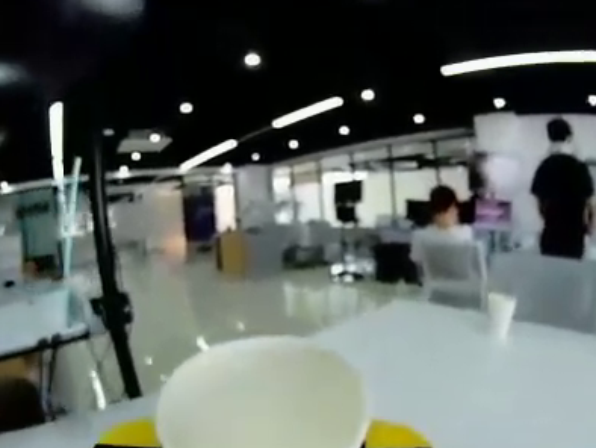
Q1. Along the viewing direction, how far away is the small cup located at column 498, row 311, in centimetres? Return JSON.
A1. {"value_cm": 59.4}

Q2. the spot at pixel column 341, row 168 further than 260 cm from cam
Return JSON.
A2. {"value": true}

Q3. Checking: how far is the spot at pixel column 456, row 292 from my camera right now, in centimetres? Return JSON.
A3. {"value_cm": 183.8}

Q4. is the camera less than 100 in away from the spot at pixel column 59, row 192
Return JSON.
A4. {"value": false}

